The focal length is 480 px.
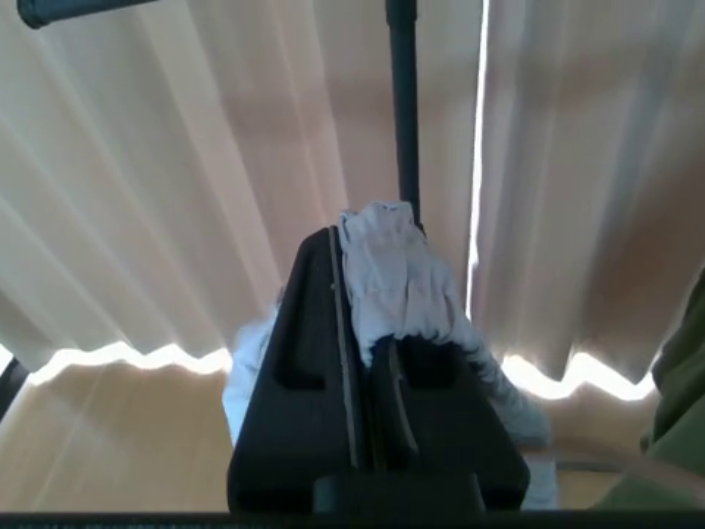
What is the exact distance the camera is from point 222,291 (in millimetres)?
1047

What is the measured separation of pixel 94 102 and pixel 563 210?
0.737 meters

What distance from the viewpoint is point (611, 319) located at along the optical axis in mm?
975

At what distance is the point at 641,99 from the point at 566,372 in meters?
0.703

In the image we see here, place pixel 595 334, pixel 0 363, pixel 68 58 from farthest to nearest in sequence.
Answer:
pixel 0 363 → pixel 595 334 → pixel 68 58

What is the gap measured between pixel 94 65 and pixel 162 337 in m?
0.774

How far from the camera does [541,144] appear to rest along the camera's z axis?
2.207 feet

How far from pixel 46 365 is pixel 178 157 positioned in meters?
1.149

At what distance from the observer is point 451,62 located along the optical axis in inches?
23.34

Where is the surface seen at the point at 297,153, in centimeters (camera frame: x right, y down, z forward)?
(-8.6, -17.1, 73.1)

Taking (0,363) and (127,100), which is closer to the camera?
(127,100)

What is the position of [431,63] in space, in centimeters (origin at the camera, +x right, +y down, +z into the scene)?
(9.6, -24.8, 59.7)

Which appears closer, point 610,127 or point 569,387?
point 610,127

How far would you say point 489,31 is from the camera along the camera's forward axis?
0.563m

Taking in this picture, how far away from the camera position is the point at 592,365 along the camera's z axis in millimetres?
1111

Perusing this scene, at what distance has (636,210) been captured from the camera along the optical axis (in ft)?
2.492

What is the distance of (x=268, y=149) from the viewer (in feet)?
2.413

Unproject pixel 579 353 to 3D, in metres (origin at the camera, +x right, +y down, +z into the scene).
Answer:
(0.490, 0.193, 1.077)

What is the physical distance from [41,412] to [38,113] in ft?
3.502

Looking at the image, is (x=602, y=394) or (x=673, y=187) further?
(x=602, y=394)

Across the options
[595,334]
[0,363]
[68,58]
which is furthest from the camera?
[0,363]

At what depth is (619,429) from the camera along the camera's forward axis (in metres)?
1.099

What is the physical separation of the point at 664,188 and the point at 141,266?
0.956 m
